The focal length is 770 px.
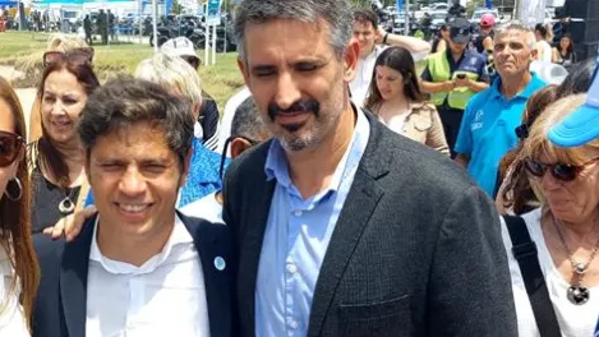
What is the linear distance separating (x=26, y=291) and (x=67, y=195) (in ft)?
5.20

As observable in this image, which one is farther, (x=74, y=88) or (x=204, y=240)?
(x=74, y=88)

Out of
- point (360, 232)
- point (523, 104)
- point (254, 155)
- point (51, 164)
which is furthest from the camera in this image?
point (523, 104)

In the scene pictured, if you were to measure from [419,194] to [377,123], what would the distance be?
311 millimetres

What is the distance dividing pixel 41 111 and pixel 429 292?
2765 mm

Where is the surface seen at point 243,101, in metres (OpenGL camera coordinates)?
(-0.34, 0.40, -4.66)

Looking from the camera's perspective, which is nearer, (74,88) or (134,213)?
(134,213)

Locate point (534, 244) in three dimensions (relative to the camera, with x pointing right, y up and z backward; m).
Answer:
(0.79, -0.26, -2.73)

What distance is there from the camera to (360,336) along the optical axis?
2063 millimetres

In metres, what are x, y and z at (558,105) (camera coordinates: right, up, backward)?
(0.89, 0.22, -2.84)

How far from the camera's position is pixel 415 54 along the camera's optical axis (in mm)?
9082

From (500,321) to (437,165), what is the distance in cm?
44

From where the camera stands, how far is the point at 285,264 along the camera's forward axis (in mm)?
2202

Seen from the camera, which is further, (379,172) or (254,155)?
(254,155)

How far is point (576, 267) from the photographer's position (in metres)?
2.72

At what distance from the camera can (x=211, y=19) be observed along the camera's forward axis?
83.0 feet

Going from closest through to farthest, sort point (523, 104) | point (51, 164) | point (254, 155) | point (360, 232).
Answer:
1. point (360, 232)
2. point (254, 155)
3. point (51, 164)
4. point (523, 104)

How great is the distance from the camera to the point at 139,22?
3562 centimetres

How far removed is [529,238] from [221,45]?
28629 millimetres

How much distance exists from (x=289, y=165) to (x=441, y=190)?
1.54 feet

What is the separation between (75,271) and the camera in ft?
7.05

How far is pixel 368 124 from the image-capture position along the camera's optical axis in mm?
2288

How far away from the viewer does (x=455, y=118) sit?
8.30m
